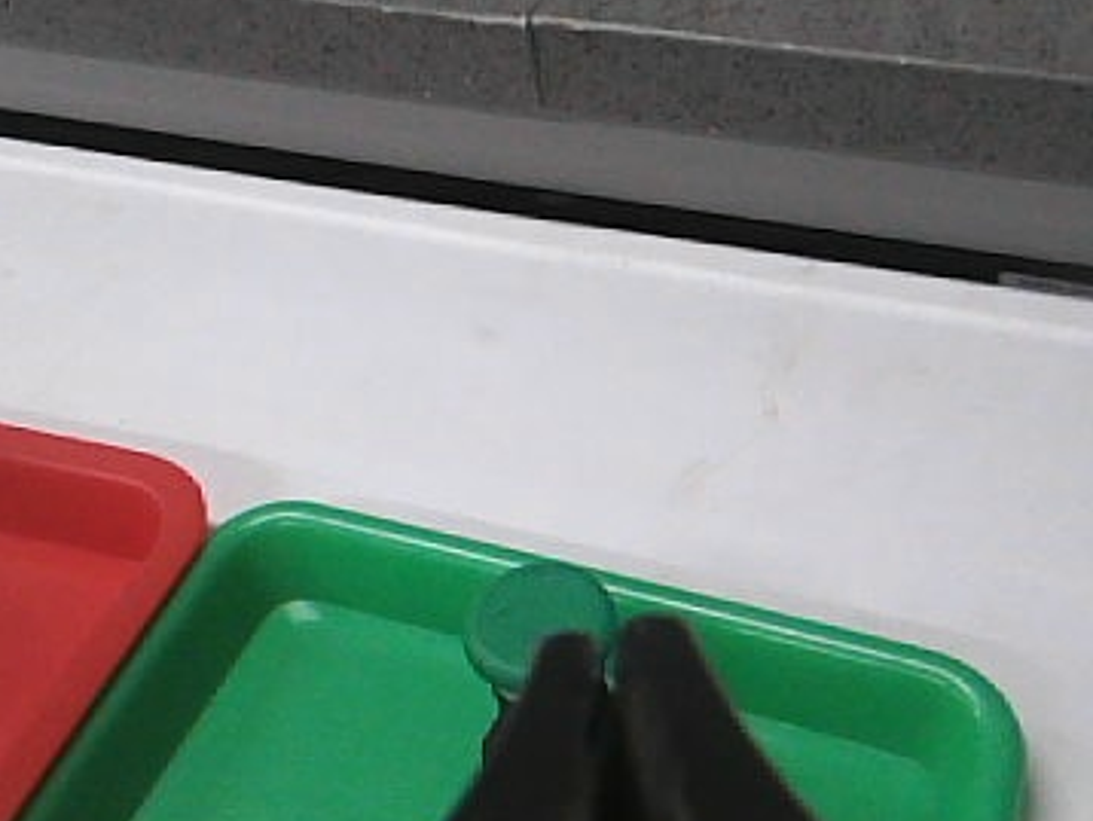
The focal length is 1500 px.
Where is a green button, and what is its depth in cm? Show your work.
Pixel: (535, 602)
Endpoints: (467, 655), (602, 590)
Size in the image = √((602 − 467)² + (655 − 590)²) = 150 px
Physical size ≈ 3.7 cm
Distance from the camera = focal length × physical size ÷ size in the image = 1500 × 3.7 ÷ 150 = 37.0 cm
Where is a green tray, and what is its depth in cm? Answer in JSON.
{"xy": [279, 749], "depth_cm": 43.8}
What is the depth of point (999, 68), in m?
0.50
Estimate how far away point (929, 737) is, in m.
0.41
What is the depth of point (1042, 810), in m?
0.41
